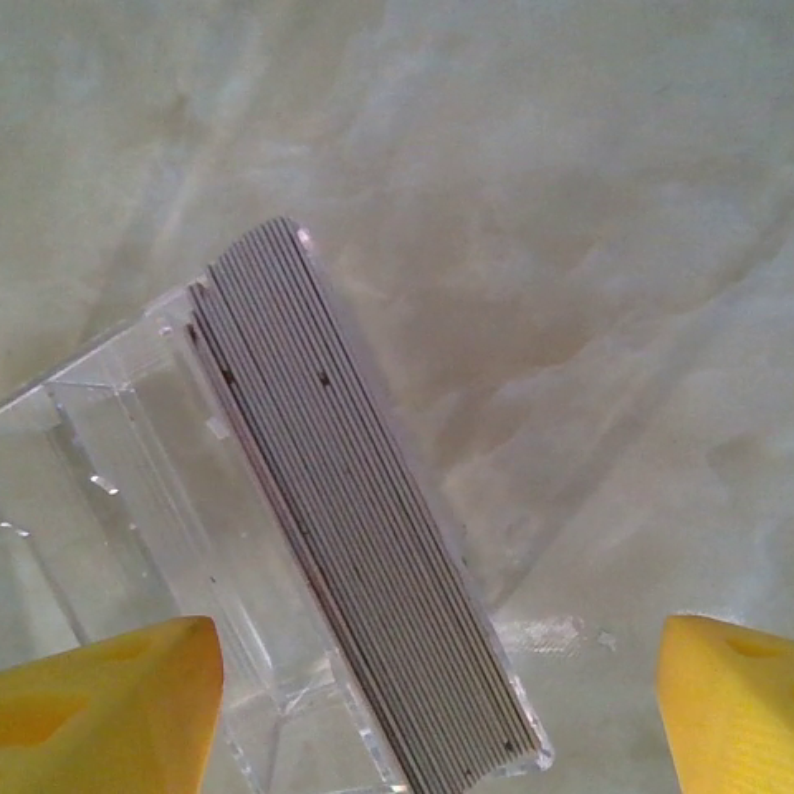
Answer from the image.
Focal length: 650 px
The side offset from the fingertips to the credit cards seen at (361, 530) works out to 11 millimetres left.
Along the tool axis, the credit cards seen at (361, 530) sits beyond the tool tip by 7 millimetres.
